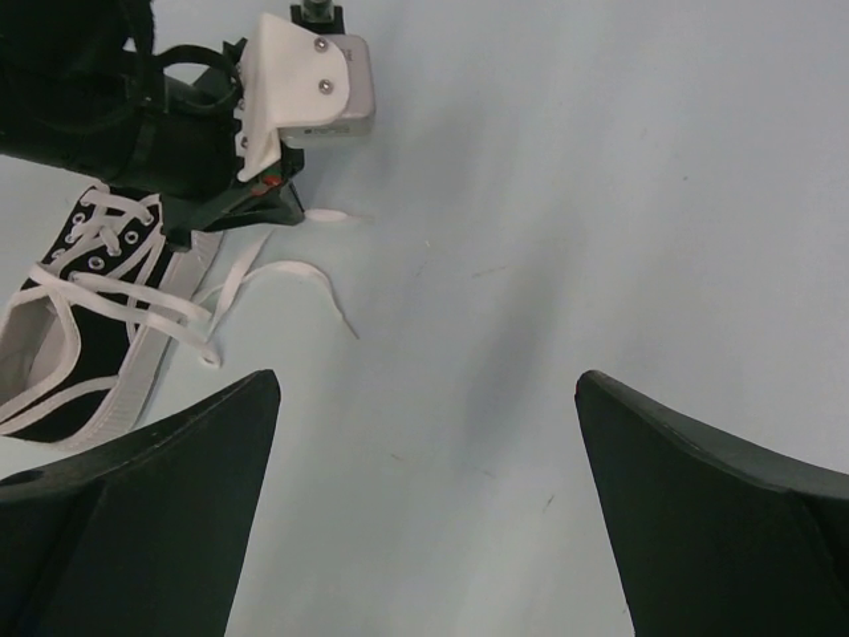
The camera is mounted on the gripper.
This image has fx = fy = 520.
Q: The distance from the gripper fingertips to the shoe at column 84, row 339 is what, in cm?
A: 26.8 cm
